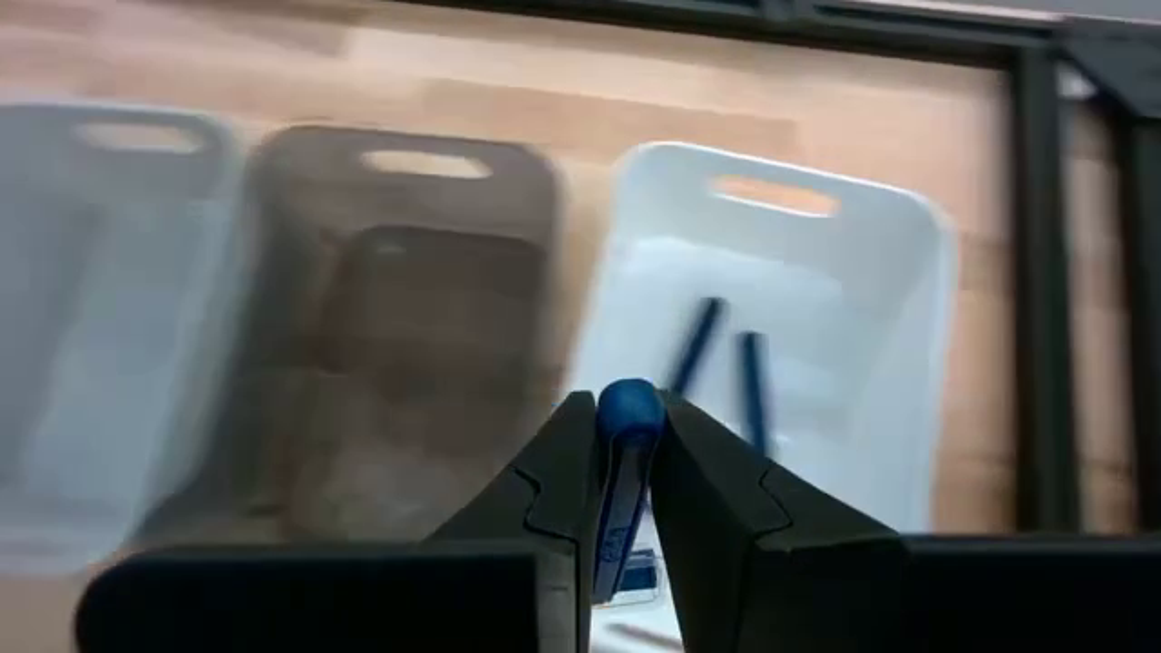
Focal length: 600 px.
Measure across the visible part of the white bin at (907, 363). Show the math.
Actual size ≈ 16.3 cm
Edge pixels: (595, 286), (943, 370)
Apparent size = √((943 - 595)² + (370 - 286)²) = 358 px
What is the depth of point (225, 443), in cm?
26.5
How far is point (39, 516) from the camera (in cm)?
29.3
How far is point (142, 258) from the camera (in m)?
0.334
